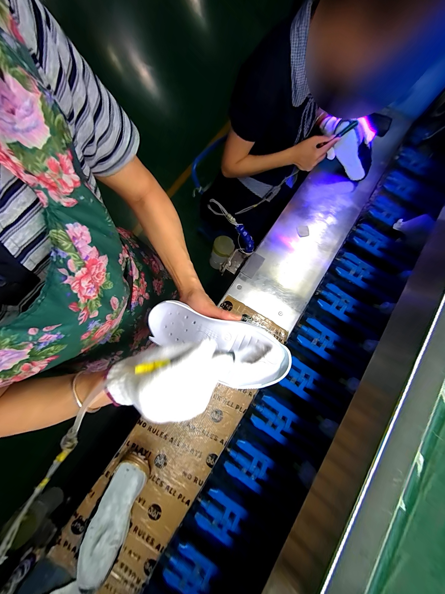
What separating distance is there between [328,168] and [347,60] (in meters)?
0.315

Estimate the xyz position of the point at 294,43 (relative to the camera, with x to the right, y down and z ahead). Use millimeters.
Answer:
(167, -589, 487)

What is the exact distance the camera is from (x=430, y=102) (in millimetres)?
850

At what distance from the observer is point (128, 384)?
239 mm

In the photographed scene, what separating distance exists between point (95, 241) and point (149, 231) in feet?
0.601

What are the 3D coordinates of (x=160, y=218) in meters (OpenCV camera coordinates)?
(-0.112, -0.142, 0.379)

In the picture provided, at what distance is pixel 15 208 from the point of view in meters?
0.171

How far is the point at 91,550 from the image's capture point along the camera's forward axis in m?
0.479

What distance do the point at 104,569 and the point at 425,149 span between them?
166.6cm

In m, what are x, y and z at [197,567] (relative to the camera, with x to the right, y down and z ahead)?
(-0.064, 0.692, 0.537)

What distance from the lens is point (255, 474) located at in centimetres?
58.6

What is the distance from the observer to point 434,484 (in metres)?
0.225

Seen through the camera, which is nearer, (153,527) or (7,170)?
(7,170)

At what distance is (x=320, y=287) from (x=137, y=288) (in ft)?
1.960

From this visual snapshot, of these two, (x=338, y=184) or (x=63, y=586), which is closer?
(x=63, y=586)

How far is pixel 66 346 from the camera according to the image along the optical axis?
0.227 m

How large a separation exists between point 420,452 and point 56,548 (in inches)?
31.94

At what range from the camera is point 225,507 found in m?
0.572

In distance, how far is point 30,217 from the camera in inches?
7.14

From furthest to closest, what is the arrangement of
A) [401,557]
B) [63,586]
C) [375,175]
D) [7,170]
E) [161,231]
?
[375,175]
[63,586]
[161,231]
[401,557]
[7,170]

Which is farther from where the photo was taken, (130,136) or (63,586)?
(63,586)

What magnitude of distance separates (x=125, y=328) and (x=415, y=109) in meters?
1.427

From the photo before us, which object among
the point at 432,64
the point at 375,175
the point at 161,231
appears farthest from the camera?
the point at 375,175
